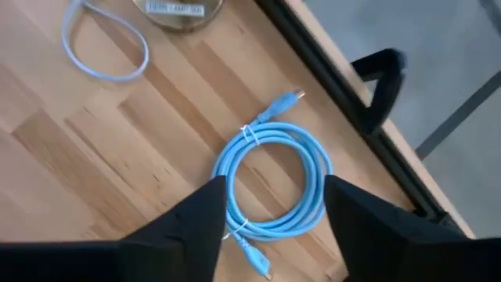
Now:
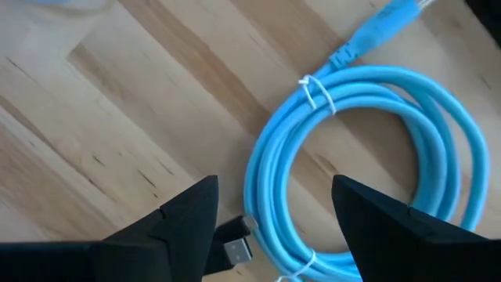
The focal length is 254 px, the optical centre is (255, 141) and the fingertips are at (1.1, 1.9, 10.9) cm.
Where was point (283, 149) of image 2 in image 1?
[232, 162]
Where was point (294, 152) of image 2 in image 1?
[237, 164]
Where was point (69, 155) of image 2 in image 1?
[110, 161]
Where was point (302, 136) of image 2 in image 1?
[241, 156]
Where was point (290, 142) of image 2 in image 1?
[235, 159]
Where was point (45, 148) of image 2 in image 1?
[96, 157]
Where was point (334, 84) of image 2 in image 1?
[259, 130]
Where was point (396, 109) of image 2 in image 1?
[290, 144]
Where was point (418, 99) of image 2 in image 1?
[301, 140]
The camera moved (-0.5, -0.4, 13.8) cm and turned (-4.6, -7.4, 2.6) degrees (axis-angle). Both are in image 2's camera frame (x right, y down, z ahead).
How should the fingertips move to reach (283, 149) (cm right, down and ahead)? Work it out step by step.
In image 1: (232, 162)
Lens distortion: small
Corrected for the turn = (232, 162) rotated by (4.6, 7.4, -2.6) degrees = (265, 142)
Disparity in x = 265 - 283 = -18 px
Pixels from centre = 265 - 255 = 10 px
Depth = (focal length * move right - pixels from centre * move ahead) / disparity = (254 * (-0.5) - 10 * 13.8) / (-18) = (-127 - 138) / (-18) = -265 / (-18) = 14.7 cm
Right of the camera = (x - centre x) * depth / focal length = (283 - 255) * 14.7 / 254 = 1.6 cm
Down from the camera = (y - centre y) * depth / focal length = (149 - 141) * 14.7 / 254 = 0.5 cm
Offset = (right, down, depth) - fingertips = (1.6, 0.5, 14.7) - (1.1, 1.9, 10.9) = (0.5, -1.4, 3.8) cm
If I closed now, would that point be between the fingertips? no
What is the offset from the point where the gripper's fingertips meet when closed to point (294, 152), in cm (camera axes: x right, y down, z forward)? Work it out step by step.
In image 1: (237, 164)
Lens distortion: small
Corrected for the turn = (237, 164) rotated by (4.6, 7.4, -2.6) degrees = (270, 144)
Disparity in x = 270 - 294 = -24 px
Pixels from centre = 270 - 255 = 15 px
Depth = (focal length * move right - pixels from centre * move ahead) / disparity = (254 * (-0.5) - 15 * 13.8) / (-24) = (-127 - 207) / (-24) = -334 / (-24) = 13.9 cm
Right of the camera = (x - centre x) * depth / focal length = (294 - 255) * 13.9 / 254 = 2.1 cm
Down from the camera = (y - centre y) * depth / focal length = (152 - 141) * 13.9 / 254 = 0.6 cm
Offset = (right, down, depth) - fingertips = (2.1, 0.6, 13.9) - (1.1, 1.9, 10.9) = (1.0, -1.3, 3.0) cm
If I closed now, would that point be between the fingertips? no
